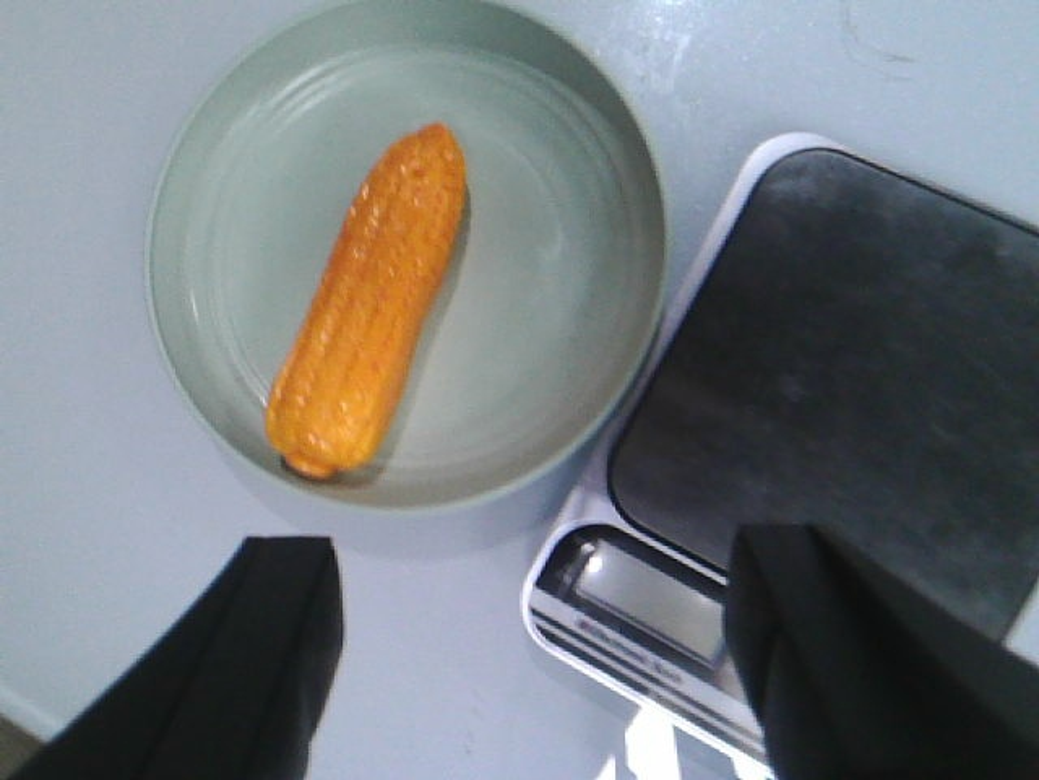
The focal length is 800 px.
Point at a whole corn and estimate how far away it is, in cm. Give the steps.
Location: (370, 301)
Endpoints: (302, 474), (450, 130)
Size in pixels = √((450 - 302)² + (474 - 130)²) = 374 px
Real size ≈ 13.4 cm
Distance = focal length × real size / size in pixels = 800 × 13.4 / 374 = 28.7 cm
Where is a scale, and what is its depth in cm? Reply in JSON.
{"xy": [844, 358], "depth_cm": 25.9}
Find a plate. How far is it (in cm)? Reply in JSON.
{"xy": [552, 278], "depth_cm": 30.3}
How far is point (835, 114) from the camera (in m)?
0.297
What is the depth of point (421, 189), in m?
0.280
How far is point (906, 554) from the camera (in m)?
0.255
